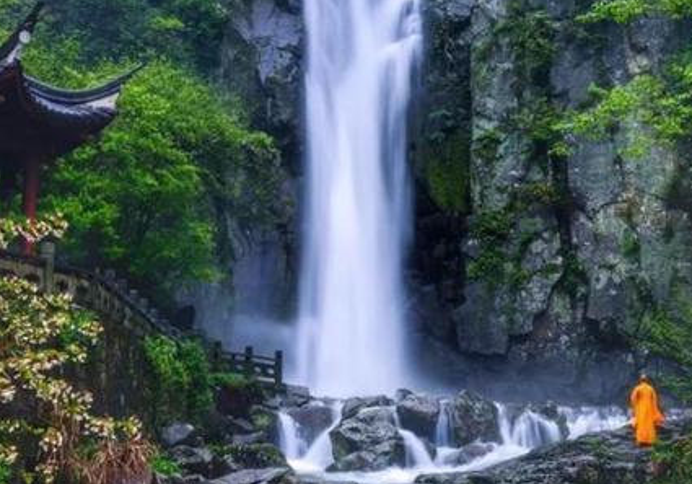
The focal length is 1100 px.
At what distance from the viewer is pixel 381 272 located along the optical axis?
34.7 m

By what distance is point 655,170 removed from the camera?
3164cm

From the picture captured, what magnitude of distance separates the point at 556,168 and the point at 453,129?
3863 millimetres

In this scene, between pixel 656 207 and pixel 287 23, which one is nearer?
pixel 656 207

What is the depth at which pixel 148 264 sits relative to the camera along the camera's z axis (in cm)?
2600

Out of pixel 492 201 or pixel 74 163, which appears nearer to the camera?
pixel 74 163

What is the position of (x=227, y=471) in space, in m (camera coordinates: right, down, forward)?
(-2.04, 3.95, 18.92)

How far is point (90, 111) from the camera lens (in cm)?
1740

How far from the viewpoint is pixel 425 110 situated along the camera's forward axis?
3611 centimetres

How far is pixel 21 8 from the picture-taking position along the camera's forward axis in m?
32.7

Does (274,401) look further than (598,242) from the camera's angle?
No

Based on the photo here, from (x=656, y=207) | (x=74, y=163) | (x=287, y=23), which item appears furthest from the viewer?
(x=287, y=23)

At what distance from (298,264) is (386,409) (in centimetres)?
1037

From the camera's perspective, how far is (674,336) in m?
15.4

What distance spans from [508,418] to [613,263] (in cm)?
734

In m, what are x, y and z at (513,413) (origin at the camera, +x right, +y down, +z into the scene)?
(4.07, 4.14, 26.55)

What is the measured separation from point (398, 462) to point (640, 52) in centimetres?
1667

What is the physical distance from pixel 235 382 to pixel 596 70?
15.9m

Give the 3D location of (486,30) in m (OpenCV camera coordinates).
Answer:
(4.65, -7.03, 36.30)

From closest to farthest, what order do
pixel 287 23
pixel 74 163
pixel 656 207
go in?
pixel 74 163 < pixel 656 207 < pixel 287 23

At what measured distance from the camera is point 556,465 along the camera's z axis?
2110 centimetres

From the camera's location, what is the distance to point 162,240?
2591cm

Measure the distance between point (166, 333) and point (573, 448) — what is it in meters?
8.46
